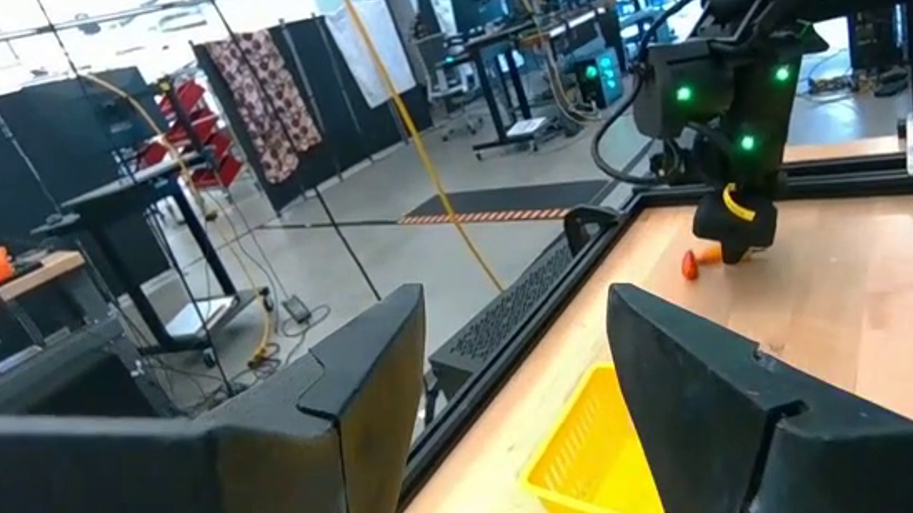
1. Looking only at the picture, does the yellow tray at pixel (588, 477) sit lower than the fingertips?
Yes.
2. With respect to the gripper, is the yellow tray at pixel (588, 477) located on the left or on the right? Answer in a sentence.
For alignment with the yellow tray at pixel (588, 477), the direction of travel is right.
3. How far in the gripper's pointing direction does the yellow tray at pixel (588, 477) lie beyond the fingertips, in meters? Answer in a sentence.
To be level with the yellow tray at pixel (588, 477), the gripper must still advance 0.167 m.
